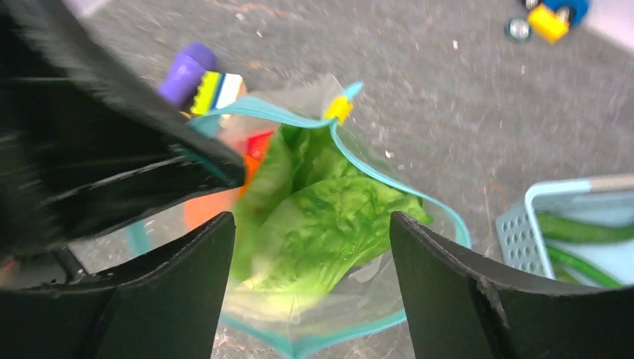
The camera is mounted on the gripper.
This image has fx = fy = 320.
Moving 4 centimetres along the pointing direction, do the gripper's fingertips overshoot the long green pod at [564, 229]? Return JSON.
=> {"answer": false}
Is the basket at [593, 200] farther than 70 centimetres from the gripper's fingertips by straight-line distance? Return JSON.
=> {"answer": false}
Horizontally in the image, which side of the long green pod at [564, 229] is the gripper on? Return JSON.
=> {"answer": "left"}
